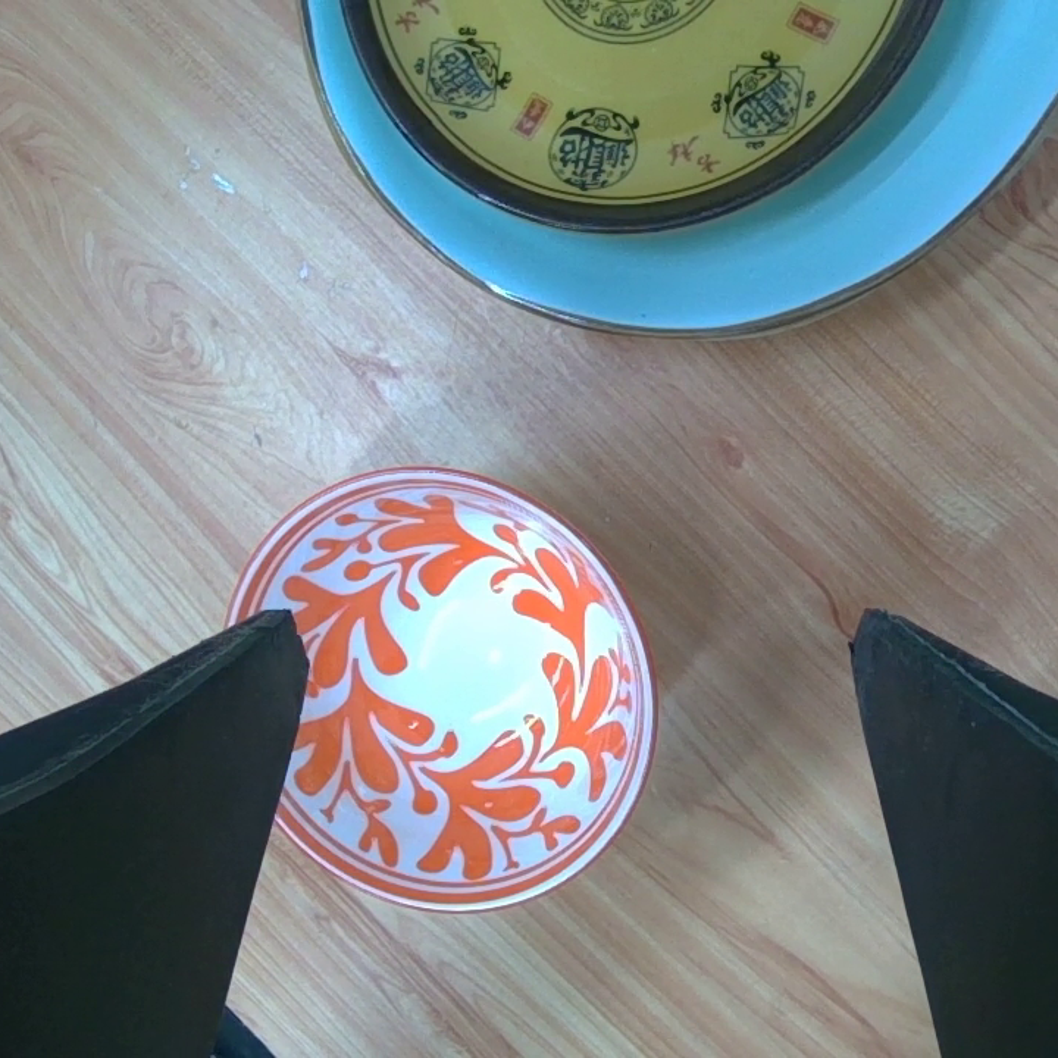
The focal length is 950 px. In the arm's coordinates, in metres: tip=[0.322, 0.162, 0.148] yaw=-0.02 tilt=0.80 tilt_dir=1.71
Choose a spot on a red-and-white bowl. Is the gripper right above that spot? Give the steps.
Red-and-white bowl: pixel (447, 684)
Where the gripper would land: (655, 543)
Gap right in the picture: about -0.060 m
Gap up in the picture: about -0.042 m
Picture right, in the arm's axes = (cos(yaw), sin(yaw)) = (cos(-0.02), sin(-0.02)) = (1.000, -0.020)
Picture up, in the arm's axes = (-sin(yaw), cos(yaw)) = (0.020, 1.000)
Move = gap right * picture right + gap up * picture up = -0.060 * (1.000, -0.020) + (-0.042) * (0.020, 1.000) = (-0.061, -0.041) m
New position = tip + move = (0.322, 0.162) + (-0.061, -0.041) = (0.261, 0.121) m
Length of the move = sqrt((-0.061)^2 + (-0.041)^2) = 0.073 m
Lined up (within 0.02 m)? 0.073 >= 0.02, so no
